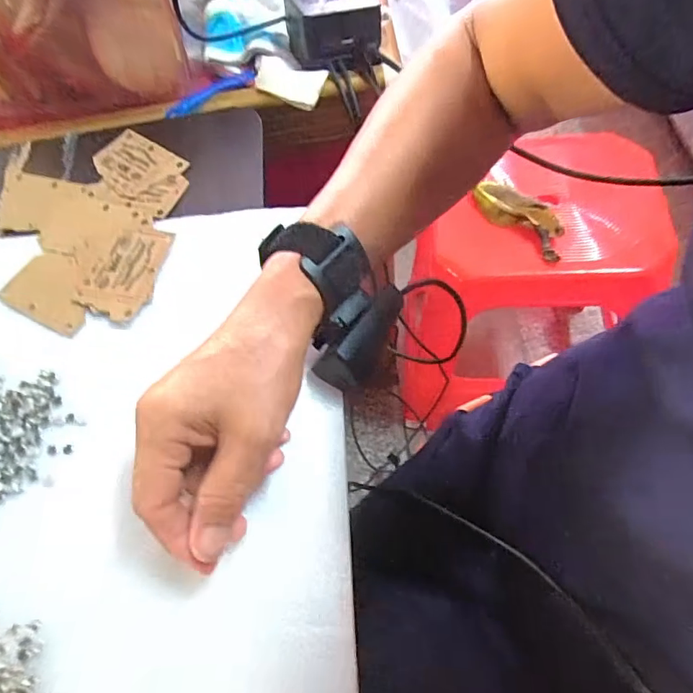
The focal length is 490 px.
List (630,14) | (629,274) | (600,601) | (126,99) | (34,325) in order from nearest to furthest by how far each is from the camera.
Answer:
1. (630,14)
2. (600,601)
3. (34,325)
4. (126,99)
5. (629,274)

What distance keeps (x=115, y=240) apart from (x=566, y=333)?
997mm

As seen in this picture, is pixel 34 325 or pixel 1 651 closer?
pixel 1 651

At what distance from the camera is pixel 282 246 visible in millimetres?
258

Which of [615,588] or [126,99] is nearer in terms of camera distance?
[615,588]

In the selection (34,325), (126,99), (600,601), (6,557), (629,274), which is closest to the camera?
(600,601)

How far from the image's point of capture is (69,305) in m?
0.336

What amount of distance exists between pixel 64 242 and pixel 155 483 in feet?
0.791

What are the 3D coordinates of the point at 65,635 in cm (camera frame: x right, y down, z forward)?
(-14.2, 14.5, 23.6)

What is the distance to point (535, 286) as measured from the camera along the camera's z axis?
0.655m

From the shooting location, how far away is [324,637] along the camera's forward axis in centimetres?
22.8

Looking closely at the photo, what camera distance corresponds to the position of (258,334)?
0.230m

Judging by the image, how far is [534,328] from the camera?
3.639 feet

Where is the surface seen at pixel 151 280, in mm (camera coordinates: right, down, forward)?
(-135, -45, 340)

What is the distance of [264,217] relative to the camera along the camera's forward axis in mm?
357

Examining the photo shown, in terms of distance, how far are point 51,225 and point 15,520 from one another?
22.8 cm

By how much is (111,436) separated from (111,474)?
24mm

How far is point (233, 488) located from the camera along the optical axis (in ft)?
0.716

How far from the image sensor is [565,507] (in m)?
0.267

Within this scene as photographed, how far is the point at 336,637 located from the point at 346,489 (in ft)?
0.240

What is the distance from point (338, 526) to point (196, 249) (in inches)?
8.58

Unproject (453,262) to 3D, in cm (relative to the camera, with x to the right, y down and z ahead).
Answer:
(15.0, -11.6, 69.0)
